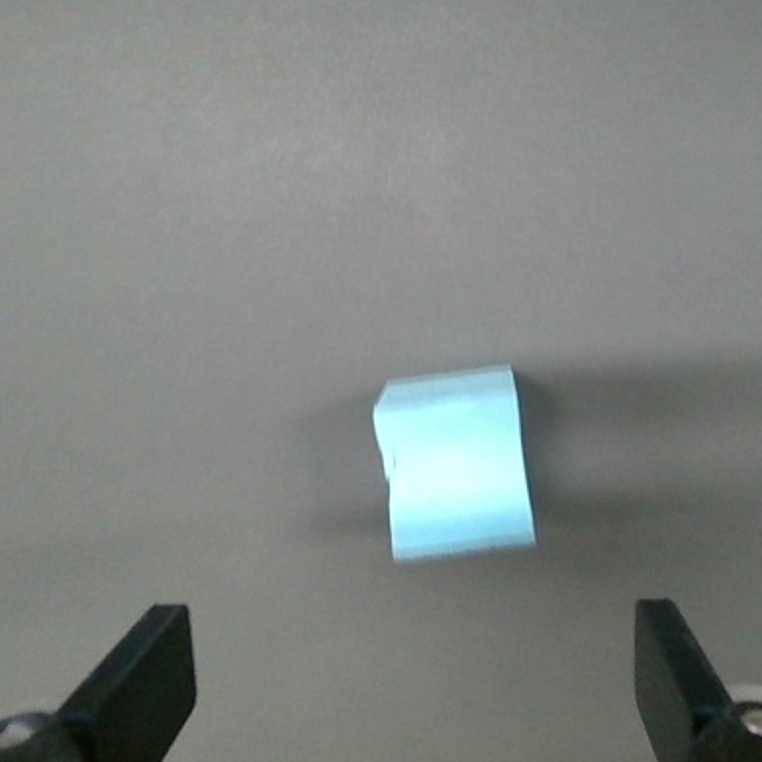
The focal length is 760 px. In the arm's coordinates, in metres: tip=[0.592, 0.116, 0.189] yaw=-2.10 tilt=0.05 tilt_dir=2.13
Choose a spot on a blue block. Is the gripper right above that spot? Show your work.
Blue block: at (447, 429)
Going straight down, the gripper lands at: (445, 481)
Offset right in the picture ≈ 0.001 m
Offset up in the picture ≈ 0.020 m
Picture right, in the arm's axes = (cos(yaw), sin(yaw)) = (cos(-2.10), sin(-2.10)) = (-0.505, -0.863)
Picture up, in the arm's axes = (-sin(yaw), cos(yaw)) = (0.863, -0.505)
Move = offset right · picture right + offset up · picture up = 0.001 · (-0.505, -0.863) + 0.020 · (0.863, -0.505) = (0.017, -0.011) m
Target = tip + move = (0.592, 0.116) + (0.017, -0.011) = (0.609, 0.105) m
Length of the move = √(0.017² + (-0.011)²) = 0.02025 m
Lined up (within 0.02 m)? 0.02025 ≥ 0.02, so no
